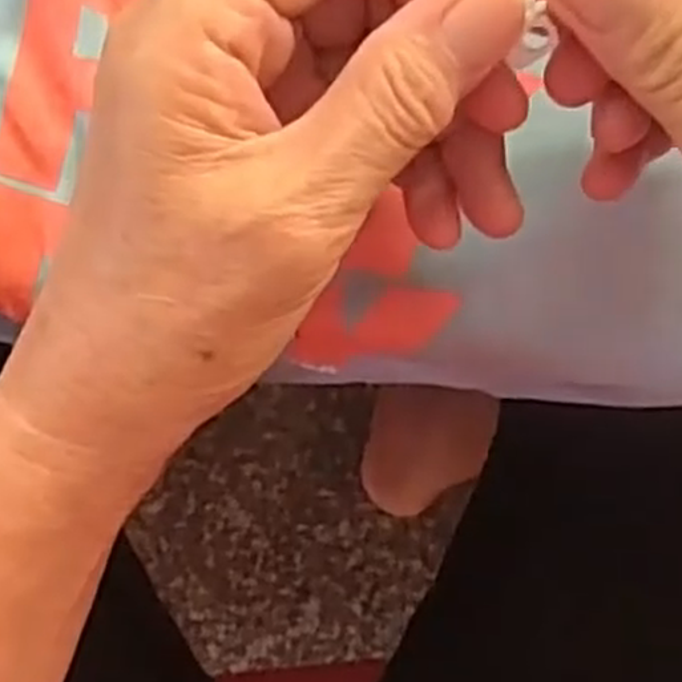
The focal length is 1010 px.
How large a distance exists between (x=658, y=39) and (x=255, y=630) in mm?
670

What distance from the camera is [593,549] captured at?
0.41m

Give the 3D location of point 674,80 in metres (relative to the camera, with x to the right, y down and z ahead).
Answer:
(0.064, -0.050, 0.192)

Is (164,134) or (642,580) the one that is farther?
(642,580)

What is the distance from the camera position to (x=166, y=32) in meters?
0.19

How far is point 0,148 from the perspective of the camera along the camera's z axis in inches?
9.71

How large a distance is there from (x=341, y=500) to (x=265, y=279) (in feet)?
2.05

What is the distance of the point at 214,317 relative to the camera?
0.19 metres

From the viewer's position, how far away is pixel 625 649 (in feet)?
1.30

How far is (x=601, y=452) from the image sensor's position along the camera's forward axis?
1.354 feet

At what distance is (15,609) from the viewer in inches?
8.84

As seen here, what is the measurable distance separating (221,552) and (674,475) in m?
0.46

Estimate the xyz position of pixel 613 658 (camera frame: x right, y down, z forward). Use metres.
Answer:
(0.103, 0.119, 0.398)

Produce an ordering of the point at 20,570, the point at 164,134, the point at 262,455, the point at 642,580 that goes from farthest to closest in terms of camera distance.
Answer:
the point at 262,455 > the point at 642,580 > the point at 20,570 > the point at 164,134

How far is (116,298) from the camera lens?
19.7 centimetres

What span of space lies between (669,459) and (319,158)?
0.860ft

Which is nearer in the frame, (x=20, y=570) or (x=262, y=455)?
(x=20, y=570)

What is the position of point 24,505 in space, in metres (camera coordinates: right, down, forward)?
(-0.066, 0.034, 0.211)

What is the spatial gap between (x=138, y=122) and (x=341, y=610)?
2.155 feet

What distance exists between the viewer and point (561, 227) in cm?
26.0

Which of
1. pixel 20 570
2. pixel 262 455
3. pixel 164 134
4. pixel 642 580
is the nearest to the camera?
pixel 164 134

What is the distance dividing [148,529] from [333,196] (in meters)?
0.63
